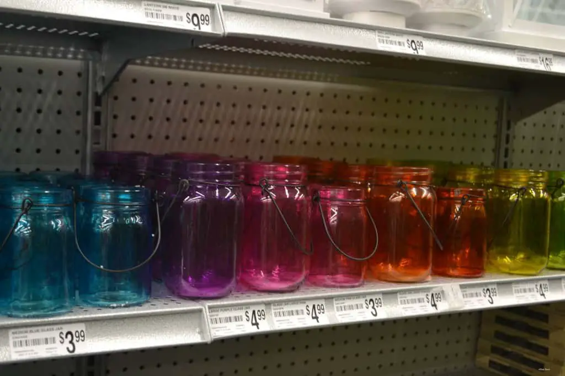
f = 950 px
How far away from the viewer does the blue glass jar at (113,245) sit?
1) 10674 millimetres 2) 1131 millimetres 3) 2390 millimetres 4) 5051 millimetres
2
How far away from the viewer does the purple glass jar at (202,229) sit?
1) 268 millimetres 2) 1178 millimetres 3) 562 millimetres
2
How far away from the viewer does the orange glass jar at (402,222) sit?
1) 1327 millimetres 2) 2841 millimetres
1
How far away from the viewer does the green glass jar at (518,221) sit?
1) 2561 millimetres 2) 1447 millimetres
2
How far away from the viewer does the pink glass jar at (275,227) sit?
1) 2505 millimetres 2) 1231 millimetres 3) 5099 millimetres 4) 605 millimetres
2
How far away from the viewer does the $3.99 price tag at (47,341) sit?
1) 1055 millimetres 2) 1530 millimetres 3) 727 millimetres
1
